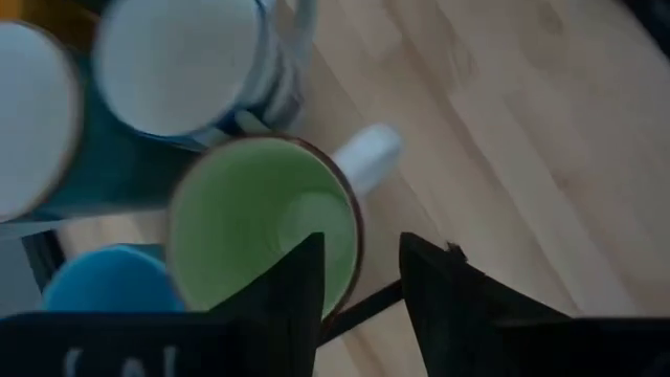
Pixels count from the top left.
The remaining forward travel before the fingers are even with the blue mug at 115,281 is 57 mm.
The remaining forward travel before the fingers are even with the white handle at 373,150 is 56 mm.
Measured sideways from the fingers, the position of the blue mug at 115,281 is 130 mm to the left.
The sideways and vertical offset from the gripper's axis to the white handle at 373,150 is 6 mm to the right and 20 mm up.
